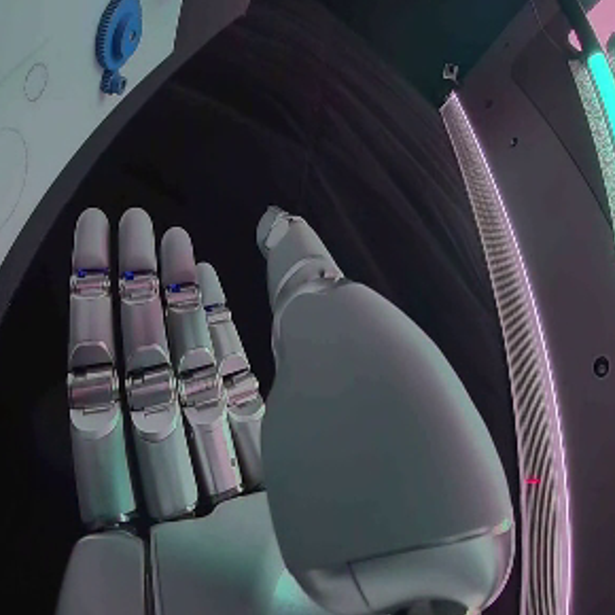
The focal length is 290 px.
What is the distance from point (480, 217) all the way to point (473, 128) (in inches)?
37.64

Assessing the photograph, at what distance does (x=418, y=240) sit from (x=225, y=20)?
0.91 m

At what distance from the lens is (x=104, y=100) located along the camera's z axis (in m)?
0.23

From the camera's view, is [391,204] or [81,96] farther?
[391,204]

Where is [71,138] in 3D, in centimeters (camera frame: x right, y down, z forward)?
(-22.0, -13.1, 19.5)

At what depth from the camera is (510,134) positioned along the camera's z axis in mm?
1731

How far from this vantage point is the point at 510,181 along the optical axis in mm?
1650

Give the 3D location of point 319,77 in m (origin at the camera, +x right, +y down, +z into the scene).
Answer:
(0.059, -0.830, 1.136)

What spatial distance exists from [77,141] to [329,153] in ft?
2.69

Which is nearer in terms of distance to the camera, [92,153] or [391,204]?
[92,153]

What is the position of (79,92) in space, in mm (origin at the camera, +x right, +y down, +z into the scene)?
(-199, -157, 177)

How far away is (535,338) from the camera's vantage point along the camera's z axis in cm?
119.4

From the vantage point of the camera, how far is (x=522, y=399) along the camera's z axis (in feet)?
3.68

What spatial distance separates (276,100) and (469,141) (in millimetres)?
2035

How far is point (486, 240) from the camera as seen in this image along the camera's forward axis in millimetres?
1617

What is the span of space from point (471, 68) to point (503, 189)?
60.08 inches

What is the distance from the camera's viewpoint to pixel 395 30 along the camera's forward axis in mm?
2231

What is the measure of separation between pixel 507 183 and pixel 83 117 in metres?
2.26

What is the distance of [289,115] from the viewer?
85.4 centimetres

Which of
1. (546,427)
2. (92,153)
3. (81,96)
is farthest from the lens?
(546,427)

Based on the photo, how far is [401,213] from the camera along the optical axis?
42.39 inches

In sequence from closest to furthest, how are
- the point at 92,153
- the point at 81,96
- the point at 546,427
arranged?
the point at 81,96 → the point at 92,153 → the point at 546,427

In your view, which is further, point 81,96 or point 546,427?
point 546,427
